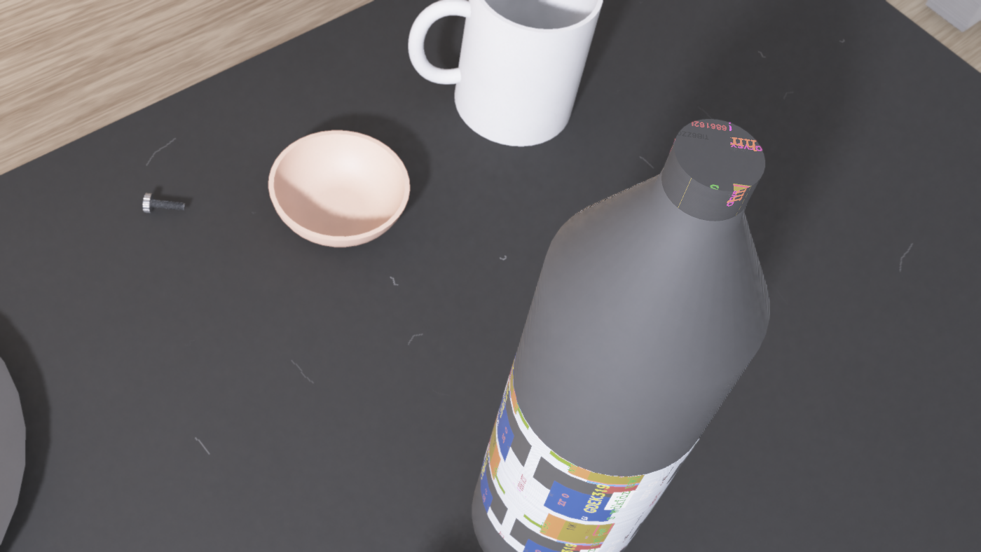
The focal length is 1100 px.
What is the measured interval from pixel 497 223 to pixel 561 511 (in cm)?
26.2

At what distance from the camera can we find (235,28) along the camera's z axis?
735mm

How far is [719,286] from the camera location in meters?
0.375

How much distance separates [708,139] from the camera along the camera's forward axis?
1.164 feet

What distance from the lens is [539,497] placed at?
1.625 feet

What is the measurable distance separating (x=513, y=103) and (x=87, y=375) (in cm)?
31.3

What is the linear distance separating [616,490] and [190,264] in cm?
32.4

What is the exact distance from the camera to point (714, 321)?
0.382 metres

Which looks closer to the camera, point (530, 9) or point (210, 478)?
point (210, 478)

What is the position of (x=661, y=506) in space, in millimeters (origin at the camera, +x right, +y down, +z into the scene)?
(97, 131, 619)

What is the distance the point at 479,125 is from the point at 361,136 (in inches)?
3.52

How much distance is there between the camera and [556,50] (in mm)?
682

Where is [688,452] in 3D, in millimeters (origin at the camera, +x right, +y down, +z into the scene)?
(84, 75, 466)

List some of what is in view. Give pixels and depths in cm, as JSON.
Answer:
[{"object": "bolt", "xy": [160, 204], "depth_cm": 67.9}, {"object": "bowl", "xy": [338, 188], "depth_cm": 70.9}]

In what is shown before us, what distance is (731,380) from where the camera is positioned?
0.406 m

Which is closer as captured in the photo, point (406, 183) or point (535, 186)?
point (406, 183)

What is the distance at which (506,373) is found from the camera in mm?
654

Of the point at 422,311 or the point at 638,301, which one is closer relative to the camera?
the point at 638,301
